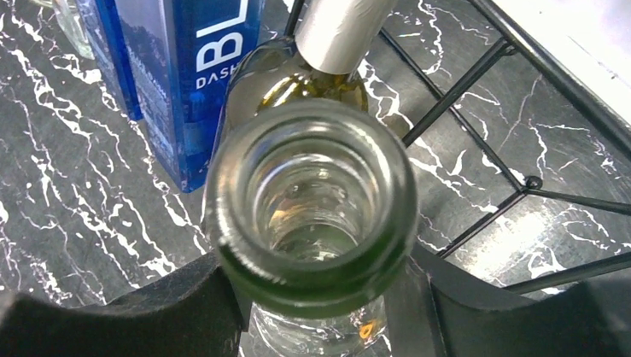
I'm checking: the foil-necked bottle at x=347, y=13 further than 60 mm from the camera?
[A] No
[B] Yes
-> B
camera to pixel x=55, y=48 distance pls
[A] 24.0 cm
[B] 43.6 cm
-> B
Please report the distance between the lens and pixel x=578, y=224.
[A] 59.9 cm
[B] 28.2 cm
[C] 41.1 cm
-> B
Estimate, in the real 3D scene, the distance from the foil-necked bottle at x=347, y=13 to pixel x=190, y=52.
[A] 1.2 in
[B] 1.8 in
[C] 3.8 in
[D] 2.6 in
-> C
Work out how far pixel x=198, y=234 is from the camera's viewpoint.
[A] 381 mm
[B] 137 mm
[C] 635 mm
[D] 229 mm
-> A
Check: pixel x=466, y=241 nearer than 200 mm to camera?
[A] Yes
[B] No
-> B
